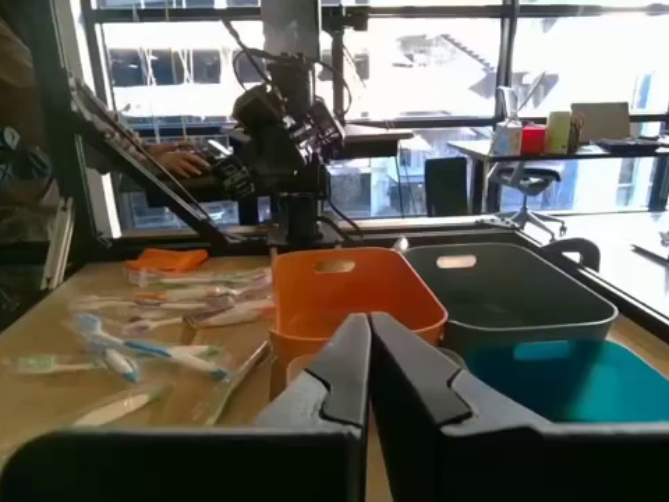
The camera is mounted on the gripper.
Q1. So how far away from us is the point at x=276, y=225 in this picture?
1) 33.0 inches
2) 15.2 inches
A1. 1

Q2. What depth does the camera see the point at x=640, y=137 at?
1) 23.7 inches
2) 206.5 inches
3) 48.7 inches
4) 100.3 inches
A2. 4

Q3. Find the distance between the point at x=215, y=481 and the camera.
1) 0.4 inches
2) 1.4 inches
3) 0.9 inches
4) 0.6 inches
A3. 2

